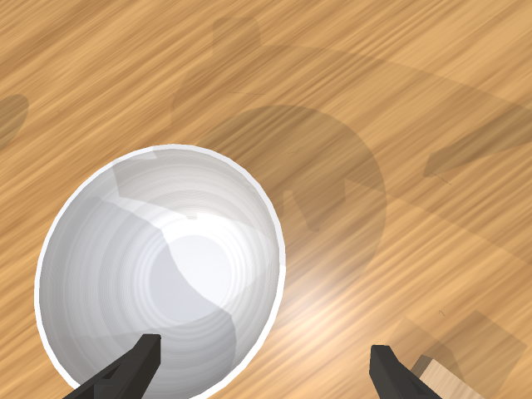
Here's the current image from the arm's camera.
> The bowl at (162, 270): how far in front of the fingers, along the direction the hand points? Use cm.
12.2 cm
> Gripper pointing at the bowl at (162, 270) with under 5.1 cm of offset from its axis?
no
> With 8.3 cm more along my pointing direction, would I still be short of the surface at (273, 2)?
yes
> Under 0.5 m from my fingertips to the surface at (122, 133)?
yes
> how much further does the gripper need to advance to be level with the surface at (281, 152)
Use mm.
147 mm
